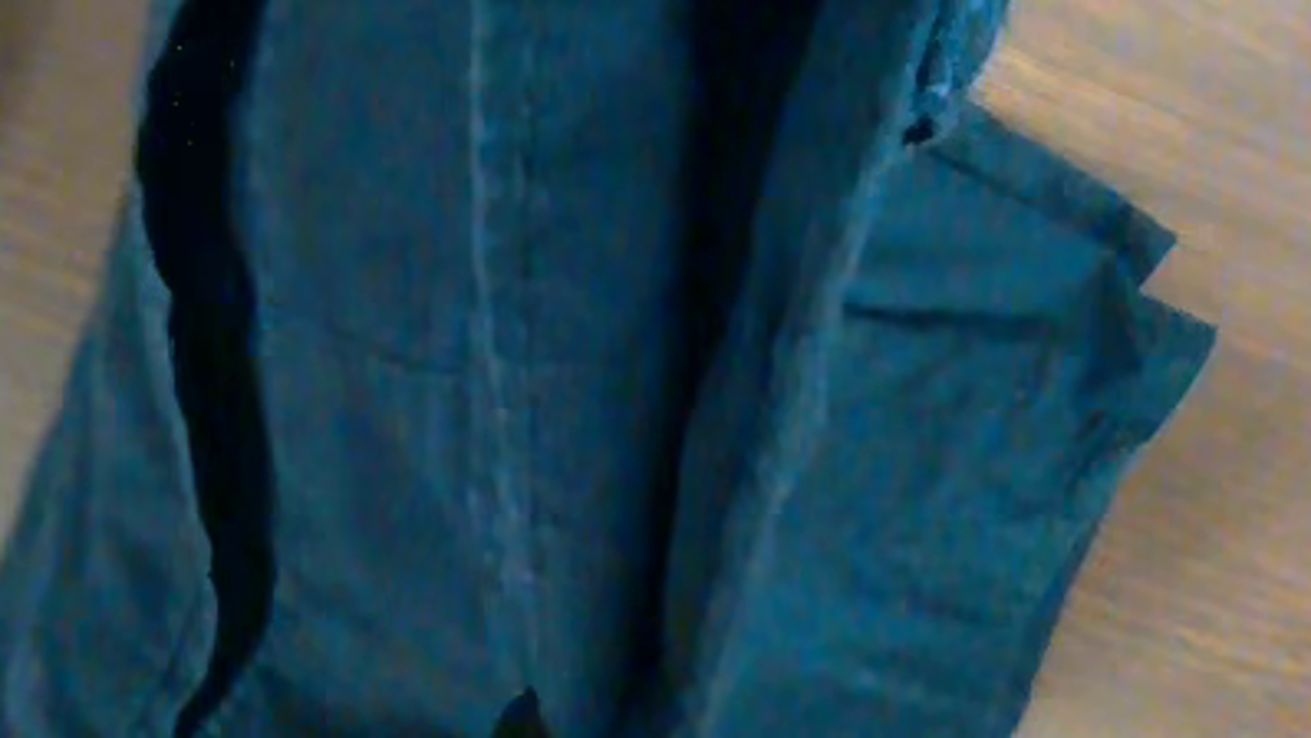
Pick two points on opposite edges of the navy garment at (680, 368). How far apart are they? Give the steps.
Actual span ≈ 32.9 cm
Edges: (74, 368), (1200, 368)
Span in pixels = 1200 - 74 = 1126 px
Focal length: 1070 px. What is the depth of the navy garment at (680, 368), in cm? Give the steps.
Depth = focal length * actual span / span in pixels = 1070 * 32.9 / 1126 = 31.3 cm
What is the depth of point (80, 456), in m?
0.275
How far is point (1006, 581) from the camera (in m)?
0.335
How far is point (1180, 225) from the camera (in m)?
0.334
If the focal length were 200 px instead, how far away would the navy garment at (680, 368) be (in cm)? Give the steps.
Depth = focal length * actual span / span in pixels = 200 * 32.9 / 1126 = 5.8 cm
